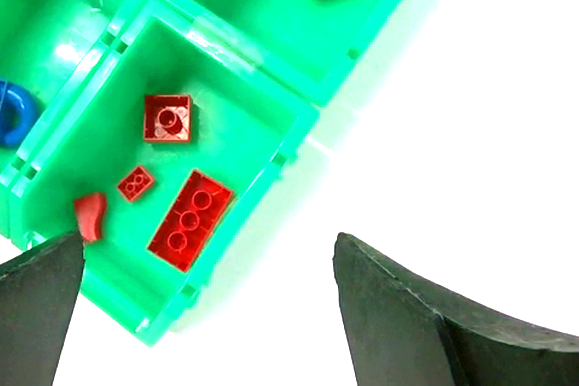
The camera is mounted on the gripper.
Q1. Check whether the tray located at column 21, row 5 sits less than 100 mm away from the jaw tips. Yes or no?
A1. No

